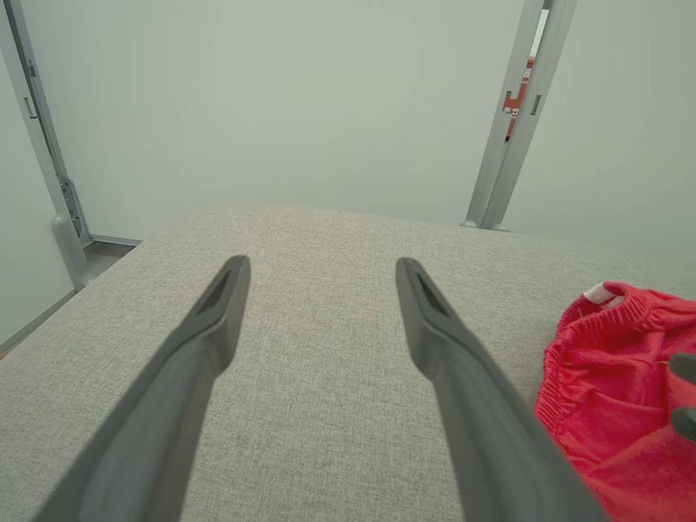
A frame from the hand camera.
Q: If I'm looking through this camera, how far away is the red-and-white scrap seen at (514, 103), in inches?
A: 26.1
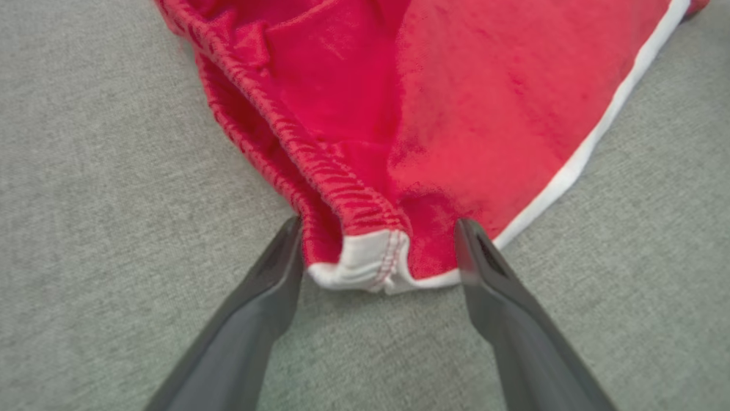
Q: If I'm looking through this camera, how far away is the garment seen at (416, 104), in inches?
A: 4.2
